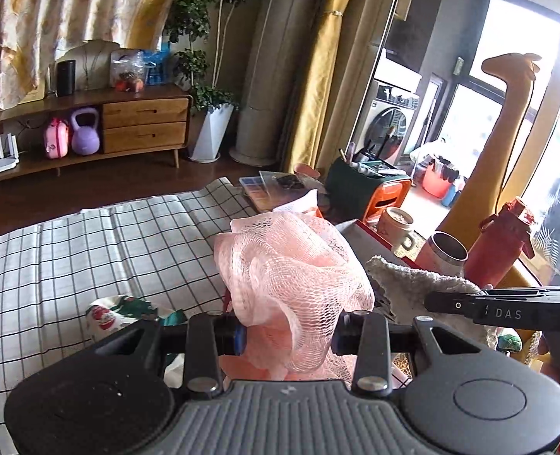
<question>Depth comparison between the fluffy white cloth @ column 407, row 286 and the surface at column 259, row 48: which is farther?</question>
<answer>surface at column 259, row 48</answer>
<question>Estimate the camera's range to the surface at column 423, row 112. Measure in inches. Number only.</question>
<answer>89.4</answer>
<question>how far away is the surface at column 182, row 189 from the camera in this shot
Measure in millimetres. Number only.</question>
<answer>1516</answer>
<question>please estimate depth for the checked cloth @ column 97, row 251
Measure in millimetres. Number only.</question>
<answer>435</answer>
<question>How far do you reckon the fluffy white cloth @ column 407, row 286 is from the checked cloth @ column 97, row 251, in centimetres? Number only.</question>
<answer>47.6</answer>
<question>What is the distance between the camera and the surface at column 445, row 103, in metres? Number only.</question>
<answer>2.336</answer>
